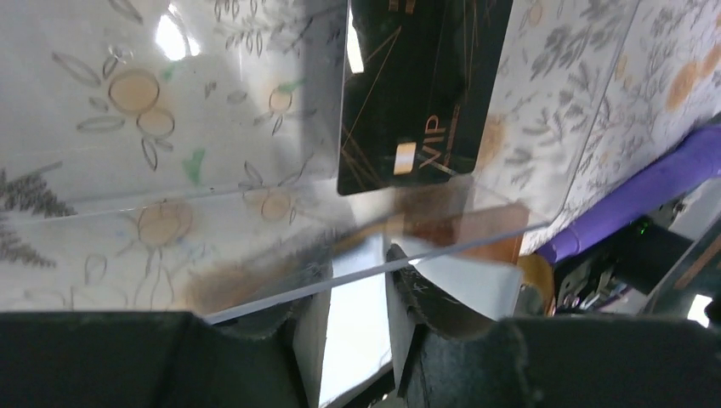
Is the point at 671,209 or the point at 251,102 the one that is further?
the point at 671,209

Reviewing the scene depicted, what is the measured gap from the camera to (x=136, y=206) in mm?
116

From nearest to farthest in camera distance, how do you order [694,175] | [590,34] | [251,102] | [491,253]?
[251,102] < [491,253] < [590,34] < [694,175]

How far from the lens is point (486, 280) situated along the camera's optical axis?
6.38 inches

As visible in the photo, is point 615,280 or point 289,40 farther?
point 615,280

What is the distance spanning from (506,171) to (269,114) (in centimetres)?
14.5

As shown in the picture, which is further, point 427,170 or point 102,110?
point 427,170

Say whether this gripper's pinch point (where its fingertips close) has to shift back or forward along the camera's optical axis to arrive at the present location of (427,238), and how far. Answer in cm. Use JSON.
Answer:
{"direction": "forward", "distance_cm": 2.3}

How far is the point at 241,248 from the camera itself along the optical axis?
143 mm

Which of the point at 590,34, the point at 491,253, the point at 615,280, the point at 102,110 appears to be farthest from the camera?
the point at 615,280

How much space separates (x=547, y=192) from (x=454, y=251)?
0.410 feet

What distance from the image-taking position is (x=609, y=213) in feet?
0.977

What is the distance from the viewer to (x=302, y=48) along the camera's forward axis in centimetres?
12.3

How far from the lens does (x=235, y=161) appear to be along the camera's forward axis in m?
0.127

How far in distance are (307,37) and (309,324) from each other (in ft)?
0.302

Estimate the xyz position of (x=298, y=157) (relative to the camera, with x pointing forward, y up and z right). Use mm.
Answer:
(139, 19, -24)

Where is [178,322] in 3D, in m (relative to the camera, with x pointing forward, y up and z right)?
(0.034, -0.011, -0.017)

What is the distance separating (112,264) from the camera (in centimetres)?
12.0

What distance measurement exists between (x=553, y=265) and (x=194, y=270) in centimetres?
27.1

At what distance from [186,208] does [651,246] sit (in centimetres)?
37.0

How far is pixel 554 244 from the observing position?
28.3 cm

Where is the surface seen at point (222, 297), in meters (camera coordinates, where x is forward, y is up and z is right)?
(0.148, -0.037, -0.057)

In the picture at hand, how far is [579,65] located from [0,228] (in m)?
0.264

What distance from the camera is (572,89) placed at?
0.214 metres

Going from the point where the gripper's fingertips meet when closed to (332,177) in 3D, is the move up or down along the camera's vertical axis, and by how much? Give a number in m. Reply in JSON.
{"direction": "up", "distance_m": 0.031}

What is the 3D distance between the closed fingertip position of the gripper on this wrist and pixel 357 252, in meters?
0.022

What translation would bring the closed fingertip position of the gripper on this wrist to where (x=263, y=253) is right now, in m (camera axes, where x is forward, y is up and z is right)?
(0.000, 0.000, -0.038)
